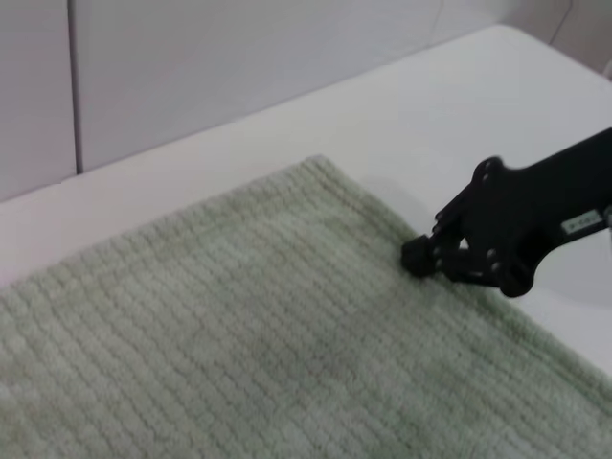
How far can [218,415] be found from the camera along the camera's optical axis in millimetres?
270

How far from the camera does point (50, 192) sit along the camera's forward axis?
1.160ft

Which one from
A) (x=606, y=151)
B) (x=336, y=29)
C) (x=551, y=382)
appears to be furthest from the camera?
(x=336, y=29)

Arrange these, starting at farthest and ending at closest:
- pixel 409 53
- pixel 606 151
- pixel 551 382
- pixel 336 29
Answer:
pixel 409 53 > pixel 336 29 > pixel 551 382 > pixel 606 151

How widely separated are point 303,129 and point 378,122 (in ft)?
0.23

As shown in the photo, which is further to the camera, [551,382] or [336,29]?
[336,29]

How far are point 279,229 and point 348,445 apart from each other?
0.456 feet

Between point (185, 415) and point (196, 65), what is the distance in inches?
8.92

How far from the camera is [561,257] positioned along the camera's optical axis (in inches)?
16.18

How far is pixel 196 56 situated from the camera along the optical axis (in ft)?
1.25

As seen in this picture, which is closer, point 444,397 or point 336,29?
point 444,397

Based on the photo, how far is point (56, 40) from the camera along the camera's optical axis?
1.005ft

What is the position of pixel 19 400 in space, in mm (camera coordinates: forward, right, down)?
(255, -125, 74)

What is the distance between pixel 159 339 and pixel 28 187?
0.446 ft

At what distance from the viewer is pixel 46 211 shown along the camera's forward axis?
0.34 meters

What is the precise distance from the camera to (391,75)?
546 mm

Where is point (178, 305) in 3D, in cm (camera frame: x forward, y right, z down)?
(30.7, -6.7, 4.0)

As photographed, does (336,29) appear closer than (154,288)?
No

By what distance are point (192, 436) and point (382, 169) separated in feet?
0.82

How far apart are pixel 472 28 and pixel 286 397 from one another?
0.50 m

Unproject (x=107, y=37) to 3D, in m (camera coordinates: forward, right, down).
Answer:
(0.327, -0.110, -0.107)

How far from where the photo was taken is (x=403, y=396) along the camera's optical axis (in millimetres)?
301

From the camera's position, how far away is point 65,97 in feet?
1.08
